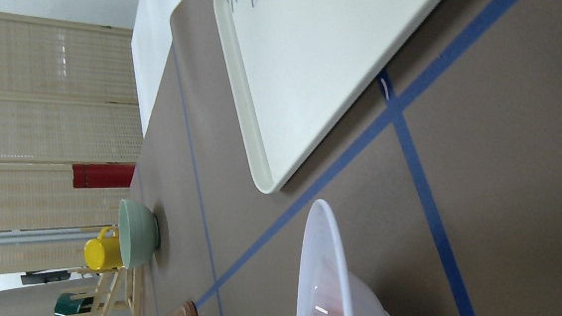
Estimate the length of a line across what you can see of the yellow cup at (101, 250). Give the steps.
Actual span ≈ 8.5 cm
Edge pixels: (99, 232), (104, 270)
Span in the image = sqrt((104 - 99)^2 + (270 - 232)^2) = 38 px
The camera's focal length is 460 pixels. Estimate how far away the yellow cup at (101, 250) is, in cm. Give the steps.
Distance from the camera = focal length * actual span / span in the image = 460 * 8.5 / 38 = 102.9 cm
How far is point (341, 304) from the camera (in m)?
0.267
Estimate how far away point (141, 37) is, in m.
1.437
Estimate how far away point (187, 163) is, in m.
0.685
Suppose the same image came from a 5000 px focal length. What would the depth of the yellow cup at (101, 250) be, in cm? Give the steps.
Distance from the camera = focal length * actual span / span in the image = 5000 * 8.5 / 38 = 1118.4 cm
